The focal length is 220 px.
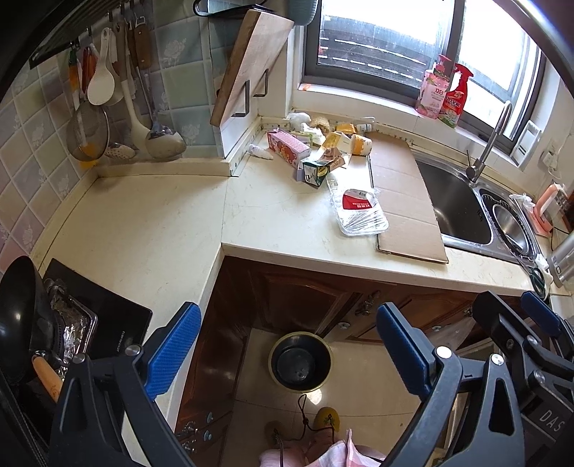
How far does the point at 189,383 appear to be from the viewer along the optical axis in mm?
317

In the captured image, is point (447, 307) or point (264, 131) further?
point (264, 131)

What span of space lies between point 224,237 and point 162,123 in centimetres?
30.5

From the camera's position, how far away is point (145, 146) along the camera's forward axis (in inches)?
15.82

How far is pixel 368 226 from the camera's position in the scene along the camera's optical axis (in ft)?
1.254

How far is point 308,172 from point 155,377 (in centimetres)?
45.5

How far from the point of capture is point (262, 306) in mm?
657

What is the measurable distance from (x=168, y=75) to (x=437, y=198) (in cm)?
92.9

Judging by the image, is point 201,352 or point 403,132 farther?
point 403,132

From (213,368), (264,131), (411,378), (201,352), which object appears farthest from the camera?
(264,131)

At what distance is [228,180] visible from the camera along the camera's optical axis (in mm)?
482

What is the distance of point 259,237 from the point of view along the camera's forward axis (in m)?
0.391

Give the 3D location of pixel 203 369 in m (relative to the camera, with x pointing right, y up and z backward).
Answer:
(-0.177, -0.268, -0.394)

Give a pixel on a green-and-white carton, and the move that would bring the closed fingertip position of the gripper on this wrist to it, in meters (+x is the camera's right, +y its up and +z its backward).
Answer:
(315, 171), offset (0.062, 0.185, -0.312)

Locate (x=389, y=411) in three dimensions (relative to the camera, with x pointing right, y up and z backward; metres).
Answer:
(0.503, -0.819, -0.758)

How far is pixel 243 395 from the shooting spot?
811 mm

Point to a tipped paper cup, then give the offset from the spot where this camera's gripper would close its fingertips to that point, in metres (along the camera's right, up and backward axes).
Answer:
[362,143], offset (0.207, 0.305, -0.400)

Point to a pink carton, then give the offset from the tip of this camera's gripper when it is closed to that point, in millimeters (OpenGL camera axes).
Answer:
(287, 147), offset (4, 263, -359)

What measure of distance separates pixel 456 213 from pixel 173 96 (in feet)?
3.155

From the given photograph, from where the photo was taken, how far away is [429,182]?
669 mm
